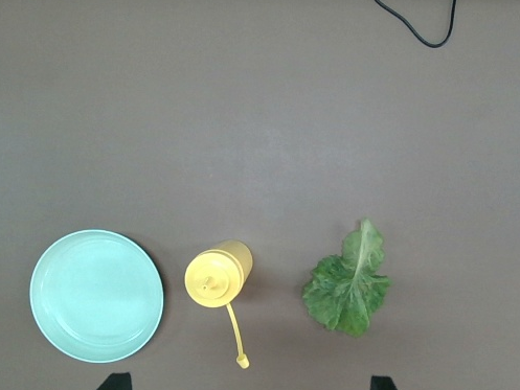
(1) If the yellow squeeze bottle at <218, 273> is towed to the left on screen, is it being pulled toward the leaf?
Solution: no
(2) In the image, which direction should the yellow squeeze bottle at <218, 273> be nudged to increase its distance from the leaf, left or right?
Solution: left
